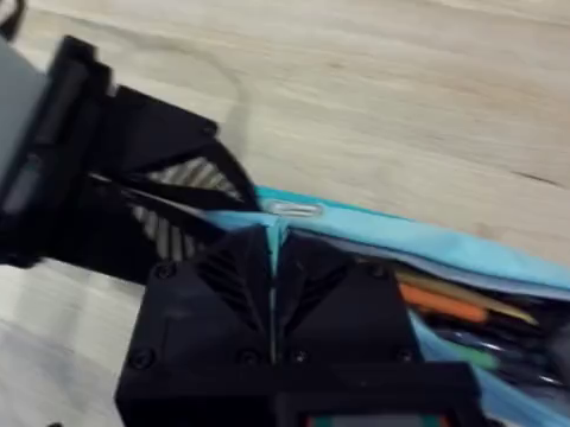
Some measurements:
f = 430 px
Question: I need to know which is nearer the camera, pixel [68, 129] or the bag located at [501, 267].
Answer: Pixel [68, 129] is the nearer one.

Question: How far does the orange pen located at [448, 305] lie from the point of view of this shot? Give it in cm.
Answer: Approximately 25.2 cm.

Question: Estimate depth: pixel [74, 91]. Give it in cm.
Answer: Roughly 18.2 cm from the viewpoint.

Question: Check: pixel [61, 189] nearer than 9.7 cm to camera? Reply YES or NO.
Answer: NO

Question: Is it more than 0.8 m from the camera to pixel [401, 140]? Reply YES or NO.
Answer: NO

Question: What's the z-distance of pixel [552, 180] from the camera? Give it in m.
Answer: Close to 0.309 m.

